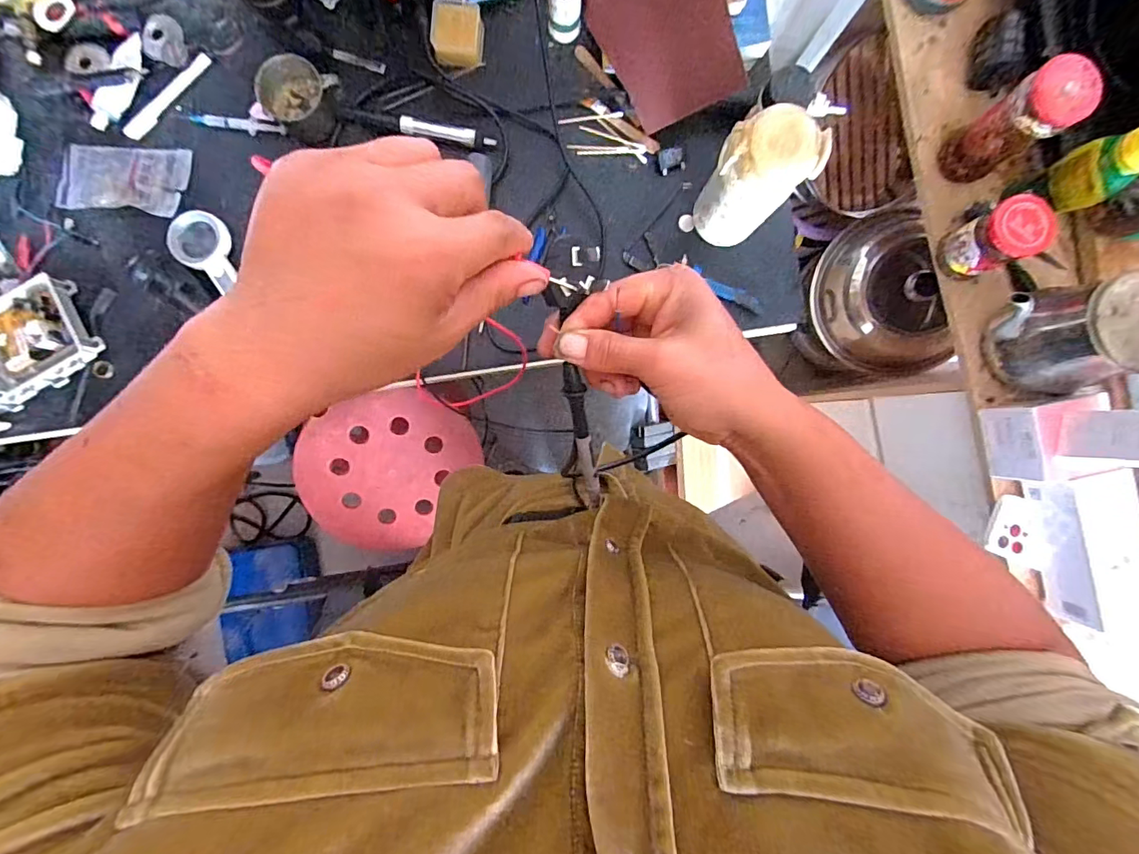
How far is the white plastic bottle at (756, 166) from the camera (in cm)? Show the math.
Edge pixels: (807, 110), (706, 243)
Actual size ≈ 18.4 cm
Size in the image = √((807 - 706)² + (243 - 110)²) = 167 px
Focal length ≈ 490 px
Distance from the camera = focal length × actual size / size in the image = 490 × 18.4 / 167 = 54.0 cm
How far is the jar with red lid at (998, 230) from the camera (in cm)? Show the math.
Edge pixels: (937, 254), (1057, 215)
Actual size ≈ 15.5 cm
Size in the image = √((1057 - 937)² + (254 - 215)²) = 126 px
Distance from the camera = focal length × actual size / size in the image = 490 × 15.5 / 126 = 60.3 cm
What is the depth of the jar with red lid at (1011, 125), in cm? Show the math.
Edge pixels: (946, 179), (1097, 66)
Actual size ≈ 22.3 cm
Size in the image = √((1097 - 946)² + (179 - 66)²) = 189 px
Distance from the camera = focal length × actual size / size in the image = 490 × 22.3 / 189 = 57.8 cm
